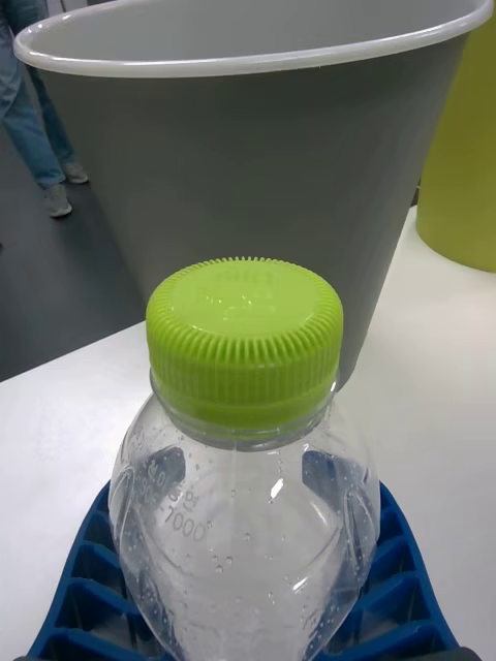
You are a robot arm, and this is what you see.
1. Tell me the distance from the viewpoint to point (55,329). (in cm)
around 146.0 cm
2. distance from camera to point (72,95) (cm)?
around 14.4 cm
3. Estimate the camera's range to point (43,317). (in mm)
around 1508 mm
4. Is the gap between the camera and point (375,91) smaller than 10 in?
yes
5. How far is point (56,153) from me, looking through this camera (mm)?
around 2143 mm
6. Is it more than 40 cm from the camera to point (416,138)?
no
